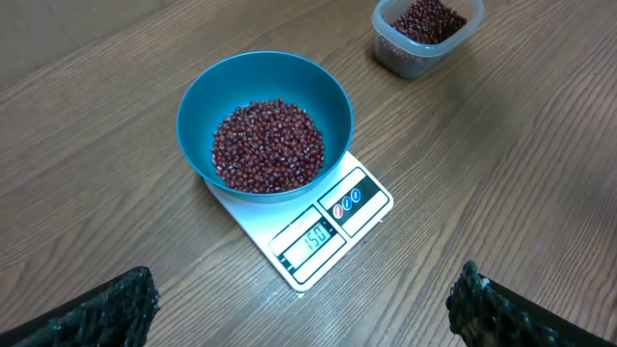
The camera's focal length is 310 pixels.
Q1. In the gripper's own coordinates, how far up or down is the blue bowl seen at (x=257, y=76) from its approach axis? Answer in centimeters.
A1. 1.6 centimetres up.

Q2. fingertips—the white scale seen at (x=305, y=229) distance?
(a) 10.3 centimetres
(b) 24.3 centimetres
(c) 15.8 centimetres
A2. (b) 24.3 centimetres

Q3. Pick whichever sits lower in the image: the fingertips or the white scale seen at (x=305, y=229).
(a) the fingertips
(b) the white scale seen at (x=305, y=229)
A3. (a) the fingertips

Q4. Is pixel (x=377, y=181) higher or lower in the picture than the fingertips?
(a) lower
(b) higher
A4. (b) higher

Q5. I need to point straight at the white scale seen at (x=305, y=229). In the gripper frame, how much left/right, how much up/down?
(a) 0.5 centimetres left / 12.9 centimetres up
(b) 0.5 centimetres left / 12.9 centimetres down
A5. (b) 0.5 centimetres left / 12.9 centimetres down

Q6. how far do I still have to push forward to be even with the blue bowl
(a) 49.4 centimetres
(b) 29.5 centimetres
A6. (b) 29.5 centimetres

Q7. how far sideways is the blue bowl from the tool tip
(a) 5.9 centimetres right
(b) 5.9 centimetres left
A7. (b) 5.9 centimetres left

